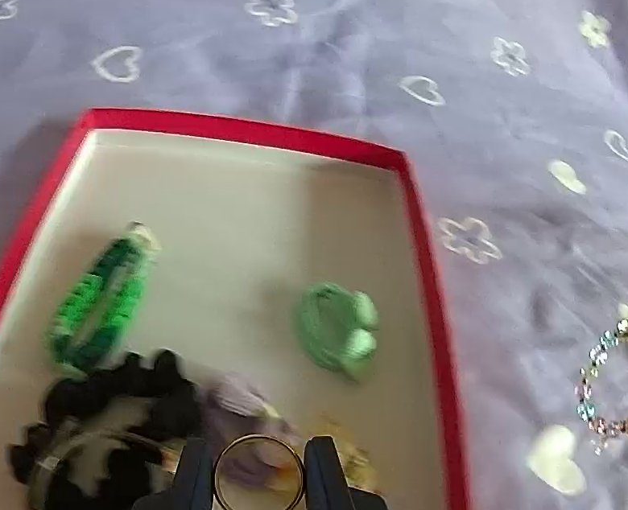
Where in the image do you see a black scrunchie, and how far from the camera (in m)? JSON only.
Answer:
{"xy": [107, 444], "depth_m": 0.173}

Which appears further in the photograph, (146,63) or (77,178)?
(146,63)

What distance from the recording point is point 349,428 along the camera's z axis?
8.40 inches

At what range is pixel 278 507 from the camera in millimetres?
110

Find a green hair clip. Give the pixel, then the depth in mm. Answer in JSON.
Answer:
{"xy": [98, 291], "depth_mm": 223}

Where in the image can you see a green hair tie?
(336, 328)

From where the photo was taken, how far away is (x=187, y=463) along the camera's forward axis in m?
0.106

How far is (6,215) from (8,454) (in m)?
0.148

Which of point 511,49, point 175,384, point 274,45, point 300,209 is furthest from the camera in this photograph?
point 511,49

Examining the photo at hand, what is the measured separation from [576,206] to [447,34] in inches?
8.04

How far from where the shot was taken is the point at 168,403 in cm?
18.1

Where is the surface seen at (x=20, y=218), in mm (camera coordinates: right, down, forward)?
(-165, -26, 247)

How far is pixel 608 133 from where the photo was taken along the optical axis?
465mm

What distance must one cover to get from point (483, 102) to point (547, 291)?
0.197 metres

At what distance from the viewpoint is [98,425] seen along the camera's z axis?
16.9 cm

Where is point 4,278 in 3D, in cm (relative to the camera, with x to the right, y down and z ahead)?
(-14.3, 0.7, 19.9)

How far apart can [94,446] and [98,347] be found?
0.156ft

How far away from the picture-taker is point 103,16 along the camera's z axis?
0.355 m

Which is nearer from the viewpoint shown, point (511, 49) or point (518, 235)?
point (518, 235)

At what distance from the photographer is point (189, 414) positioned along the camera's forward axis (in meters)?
0.186

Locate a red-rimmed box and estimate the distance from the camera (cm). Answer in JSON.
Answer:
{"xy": [436, 291], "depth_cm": 24.7}
